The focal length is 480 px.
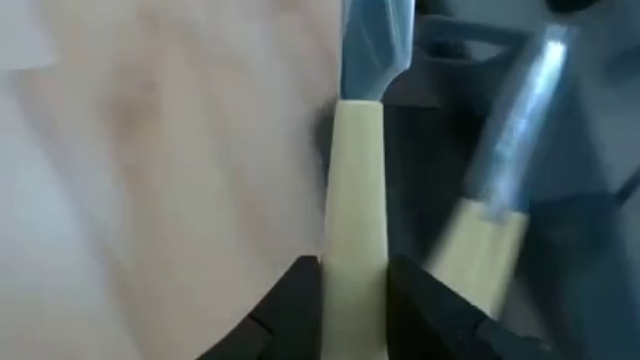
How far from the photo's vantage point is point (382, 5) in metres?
0.10

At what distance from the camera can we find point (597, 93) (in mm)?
2459

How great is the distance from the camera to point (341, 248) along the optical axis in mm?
99

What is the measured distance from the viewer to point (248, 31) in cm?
25.4

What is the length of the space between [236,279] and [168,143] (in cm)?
6.8

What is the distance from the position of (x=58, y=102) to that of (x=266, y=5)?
0.406ft

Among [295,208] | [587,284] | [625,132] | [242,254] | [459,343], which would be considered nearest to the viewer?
[459,343]

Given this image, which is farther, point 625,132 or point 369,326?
point 625,132

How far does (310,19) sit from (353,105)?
19.4 cm

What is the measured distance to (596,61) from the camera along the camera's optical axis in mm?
2535

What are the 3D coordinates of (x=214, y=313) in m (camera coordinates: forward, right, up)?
(0.205, -0.046, -0.058)

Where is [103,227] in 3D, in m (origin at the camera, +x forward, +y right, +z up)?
(0.189, -0.086, -0.019)

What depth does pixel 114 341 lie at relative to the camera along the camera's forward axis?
7.09 inches

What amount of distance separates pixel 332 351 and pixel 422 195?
21.3 cm

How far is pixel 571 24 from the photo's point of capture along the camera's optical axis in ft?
8.12

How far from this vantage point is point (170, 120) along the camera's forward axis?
0.22m

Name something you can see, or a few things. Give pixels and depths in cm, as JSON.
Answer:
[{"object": "blade", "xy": [375, 2], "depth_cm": 10.4}]

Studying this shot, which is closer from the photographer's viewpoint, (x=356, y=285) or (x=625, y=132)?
(x=356, y=285)
